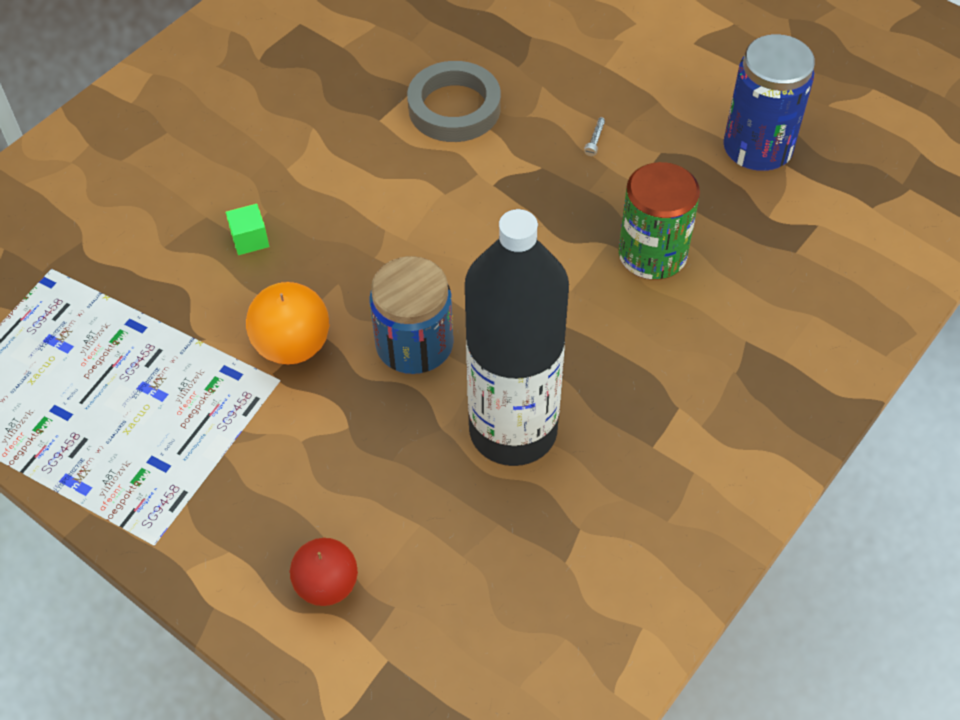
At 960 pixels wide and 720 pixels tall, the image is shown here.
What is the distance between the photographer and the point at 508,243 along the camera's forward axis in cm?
102.1

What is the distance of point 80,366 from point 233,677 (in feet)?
1.25

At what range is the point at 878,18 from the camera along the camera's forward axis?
160.4cm

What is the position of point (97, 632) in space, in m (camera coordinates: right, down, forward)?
(-0.584, 0.416, 1.976)

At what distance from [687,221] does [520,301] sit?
12.85 inches

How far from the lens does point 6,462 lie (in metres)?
1.26

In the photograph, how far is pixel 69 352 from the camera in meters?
1.33

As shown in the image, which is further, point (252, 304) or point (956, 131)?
point (956, 131)

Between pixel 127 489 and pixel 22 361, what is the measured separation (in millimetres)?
198

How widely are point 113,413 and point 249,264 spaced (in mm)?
221

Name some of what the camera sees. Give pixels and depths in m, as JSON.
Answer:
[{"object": "can", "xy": [658, 220], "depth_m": 1.295}]

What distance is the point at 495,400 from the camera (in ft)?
3.82

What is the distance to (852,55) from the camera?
1568 millimetres

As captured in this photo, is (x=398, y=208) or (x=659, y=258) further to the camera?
(x=398, y=208)

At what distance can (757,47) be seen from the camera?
54.23 inches

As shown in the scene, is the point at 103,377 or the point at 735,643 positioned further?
the point at 735,643

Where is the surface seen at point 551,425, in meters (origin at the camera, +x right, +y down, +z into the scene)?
(0.068, 0.062, 1.226)

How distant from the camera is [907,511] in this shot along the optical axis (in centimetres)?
207.9
